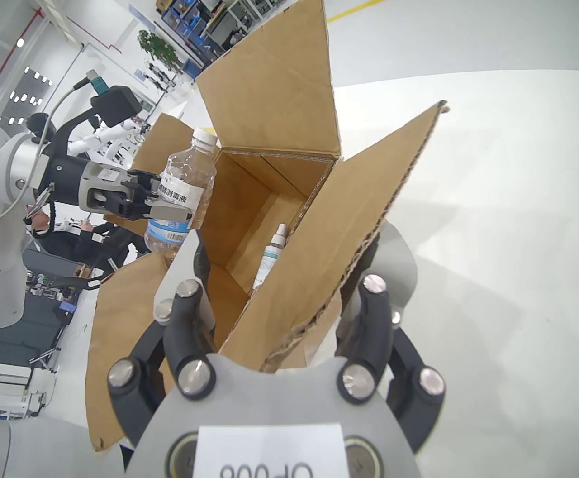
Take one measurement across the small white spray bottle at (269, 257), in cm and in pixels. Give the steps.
True size ≈ 12.6 cm
Opposite edges: (253, 288), (286, 225)
Size in pixels = √((286 − 253)² + (288 − 225)²) = 71 px
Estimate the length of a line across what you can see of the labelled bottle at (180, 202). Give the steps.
True size ≈ 17.6 cm
Opposite edges: (166, 257), (201, 129)
Size in pixels = √((201 − 166)² + (257 − 129)²) = 133 px
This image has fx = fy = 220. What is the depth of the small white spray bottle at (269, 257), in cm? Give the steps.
Distance from the camera = focal length × true size / size in pixels = 220 × 12.6 / 71 = 39.0 cm
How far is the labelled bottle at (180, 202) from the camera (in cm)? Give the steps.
Distance from the camera = focal length × true size / size in pixels = 220 × 17.6 / 133 = 29.1 cm
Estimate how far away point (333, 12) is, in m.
2.15
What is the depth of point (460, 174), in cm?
26.8
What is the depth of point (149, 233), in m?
0.29
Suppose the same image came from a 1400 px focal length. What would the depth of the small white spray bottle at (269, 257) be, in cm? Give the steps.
Distance from the camera = focal length × true size / size in pixels = 1400 × 12.6 / 71 = 248.5 cm
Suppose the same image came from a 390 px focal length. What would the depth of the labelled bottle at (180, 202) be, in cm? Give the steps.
Distance from the camera = focal length × true size / size in pixels = 390 × 17.6 / 133 = 51.6 cm
